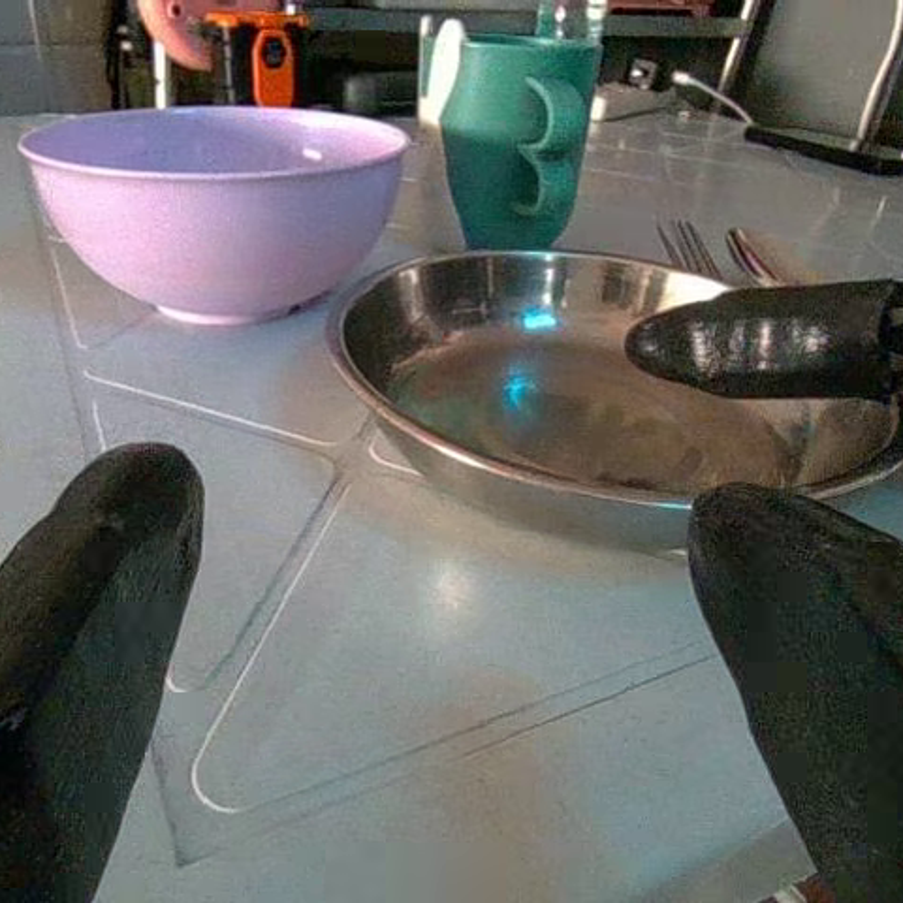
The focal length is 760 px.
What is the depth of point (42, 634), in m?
0.062
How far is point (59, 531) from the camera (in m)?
0.074
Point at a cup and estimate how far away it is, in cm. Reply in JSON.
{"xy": [505, 98], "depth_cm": 31.0}
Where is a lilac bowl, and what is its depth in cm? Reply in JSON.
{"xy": [224, 215], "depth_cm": 23.5}
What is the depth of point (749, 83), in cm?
91.8
